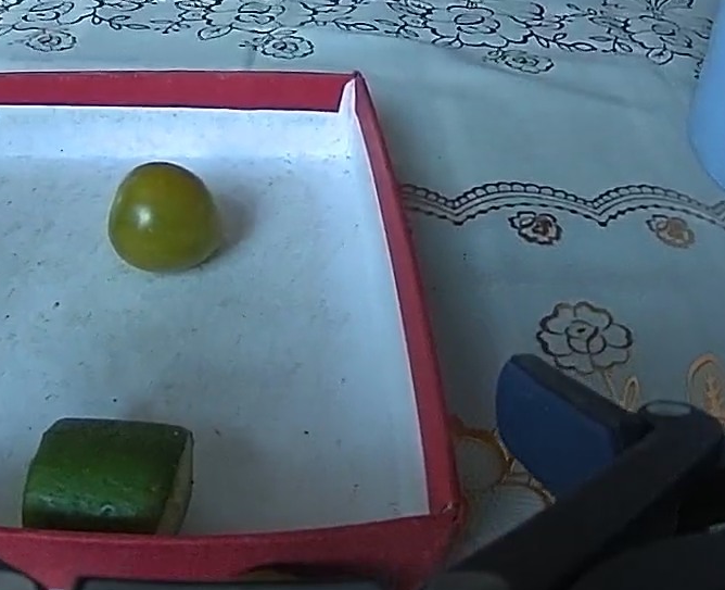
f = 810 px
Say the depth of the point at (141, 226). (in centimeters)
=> 22.8 cm
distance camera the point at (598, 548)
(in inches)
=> 2.7 in
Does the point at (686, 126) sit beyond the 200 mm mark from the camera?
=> yes
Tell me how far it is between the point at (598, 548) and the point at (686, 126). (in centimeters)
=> 32.4 cm
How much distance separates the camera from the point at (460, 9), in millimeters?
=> 444 mm
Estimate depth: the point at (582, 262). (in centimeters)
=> 26.5 cm
